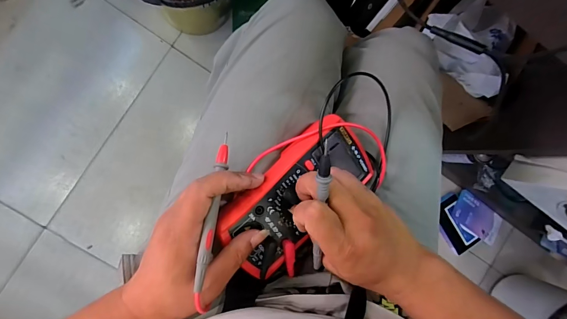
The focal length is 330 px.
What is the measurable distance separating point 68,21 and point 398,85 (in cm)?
89.9

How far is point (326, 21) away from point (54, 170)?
0.826 m

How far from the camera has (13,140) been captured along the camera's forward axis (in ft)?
2.784

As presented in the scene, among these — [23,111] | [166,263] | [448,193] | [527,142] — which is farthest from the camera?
[448,193]

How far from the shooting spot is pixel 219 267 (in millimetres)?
286

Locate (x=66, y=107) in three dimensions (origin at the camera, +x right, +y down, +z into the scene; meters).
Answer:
(-0.578, -0.138, 0.869)

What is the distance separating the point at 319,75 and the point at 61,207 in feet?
2.690

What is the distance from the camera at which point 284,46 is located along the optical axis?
14.78 inches

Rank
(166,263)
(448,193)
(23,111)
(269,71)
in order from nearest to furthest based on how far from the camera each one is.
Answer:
(166,263), (269,71), (23,111), (448,193)

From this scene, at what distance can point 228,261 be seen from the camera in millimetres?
291

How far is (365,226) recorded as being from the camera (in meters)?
0.277

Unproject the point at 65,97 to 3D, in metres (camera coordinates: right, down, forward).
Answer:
(-0.583, -0.166, 0.872)

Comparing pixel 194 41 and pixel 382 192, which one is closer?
pixel 382 192

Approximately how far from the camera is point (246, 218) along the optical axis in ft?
1.037

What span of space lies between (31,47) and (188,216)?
89.3 centimetres

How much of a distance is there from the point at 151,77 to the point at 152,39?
0.103 metres

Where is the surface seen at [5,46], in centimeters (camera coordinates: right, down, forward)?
(-72.0, -29.3, 84.6)

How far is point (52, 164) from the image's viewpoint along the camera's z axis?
86.0 cm

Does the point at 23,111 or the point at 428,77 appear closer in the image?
the point at 428,77

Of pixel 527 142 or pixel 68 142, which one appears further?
pixel 68 142

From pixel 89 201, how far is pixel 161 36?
49.1 centimetres

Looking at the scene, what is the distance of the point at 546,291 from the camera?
2.998 ft

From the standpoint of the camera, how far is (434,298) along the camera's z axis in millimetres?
296
